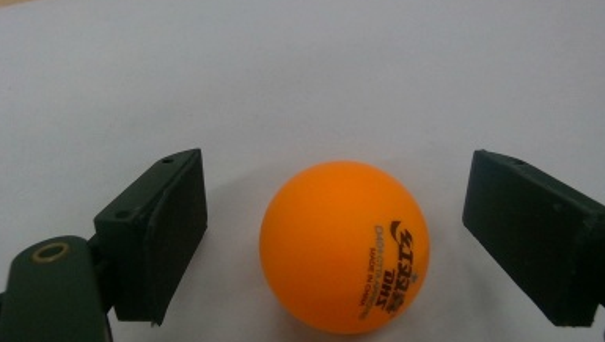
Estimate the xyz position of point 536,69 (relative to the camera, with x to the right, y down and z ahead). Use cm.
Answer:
(10.2, -4.4, 14.7)

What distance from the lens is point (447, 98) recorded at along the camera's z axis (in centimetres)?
13.6

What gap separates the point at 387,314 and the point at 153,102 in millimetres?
108

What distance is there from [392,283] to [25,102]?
0.140m

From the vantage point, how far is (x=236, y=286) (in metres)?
0.097

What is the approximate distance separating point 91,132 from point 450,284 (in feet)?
0.421

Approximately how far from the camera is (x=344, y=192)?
72 mm

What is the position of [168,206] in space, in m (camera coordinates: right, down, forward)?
(-0.027, 0.007, 0.070)

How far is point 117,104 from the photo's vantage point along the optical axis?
0.411ft

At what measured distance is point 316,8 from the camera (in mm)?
158

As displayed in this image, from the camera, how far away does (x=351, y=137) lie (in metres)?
0.124

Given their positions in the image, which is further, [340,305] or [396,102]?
[396,102]

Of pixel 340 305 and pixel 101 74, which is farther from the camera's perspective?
pixel 101 74

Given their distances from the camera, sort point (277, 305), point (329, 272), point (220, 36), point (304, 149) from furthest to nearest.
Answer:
point (220, 36), point (304, 149), point (277, 305), point (329, 272)

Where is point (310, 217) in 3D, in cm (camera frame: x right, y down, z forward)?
(0.2, 1.0, 7.1)

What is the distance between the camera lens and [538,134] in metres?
0.130

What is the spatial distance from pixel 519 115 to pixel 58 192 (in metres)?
0.168

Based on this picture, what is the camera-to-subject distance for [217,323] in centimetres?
9.3

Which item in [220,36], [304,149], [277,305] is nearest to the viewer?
[277,305]

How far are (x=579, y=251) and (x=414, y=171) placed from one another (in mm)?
59

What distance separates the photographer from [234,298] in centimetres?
9.6
